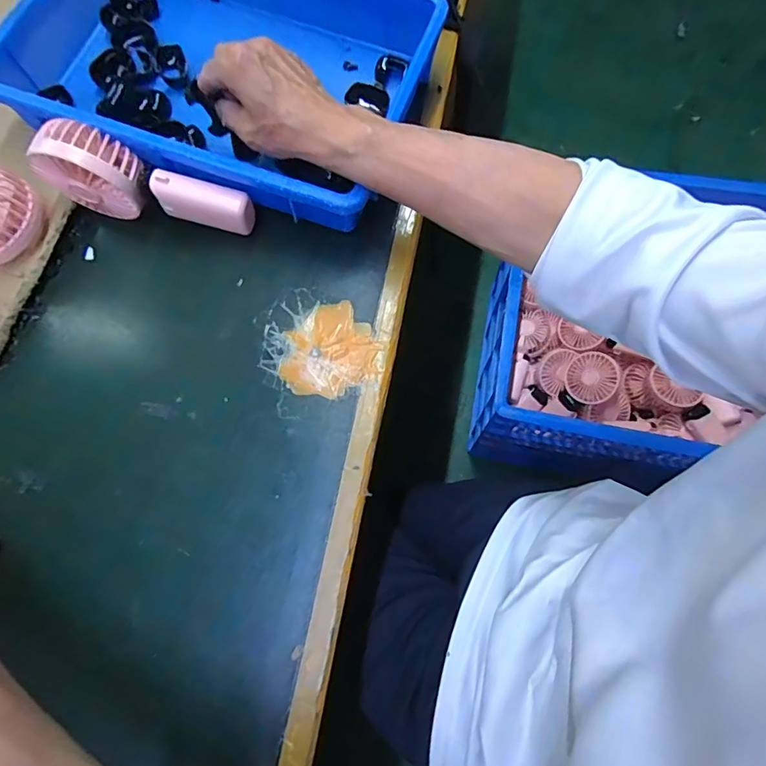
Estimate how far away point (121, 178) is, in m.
0.369
